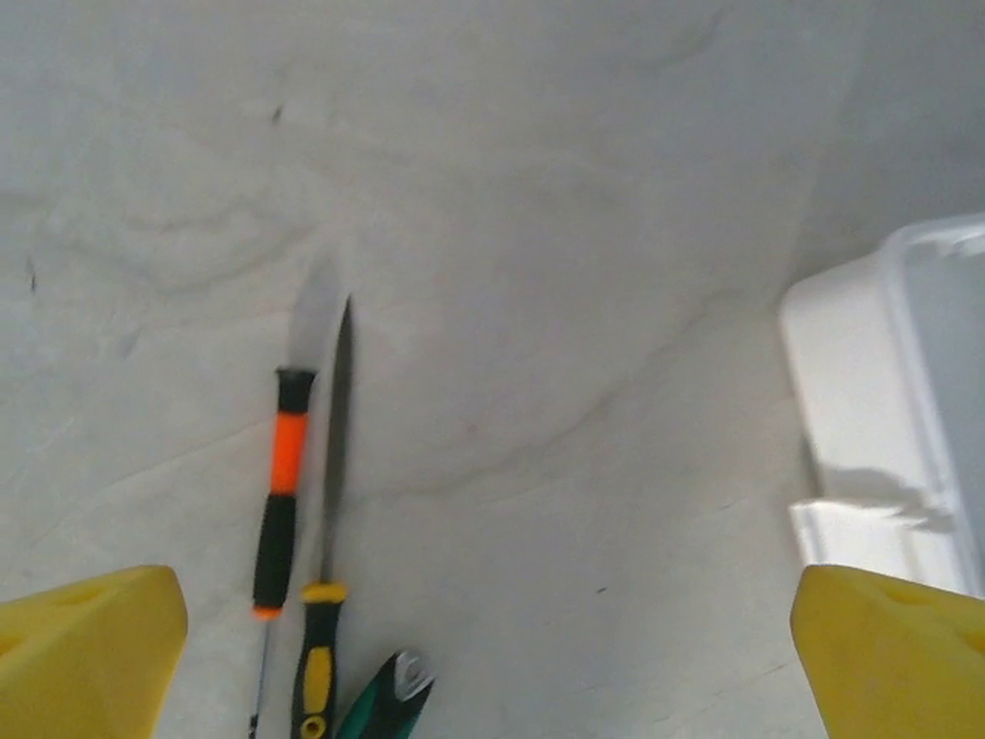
Taken left-right from the claw, the yellow-and-black handle seen at (313, 708) is located 6.3 cm left.
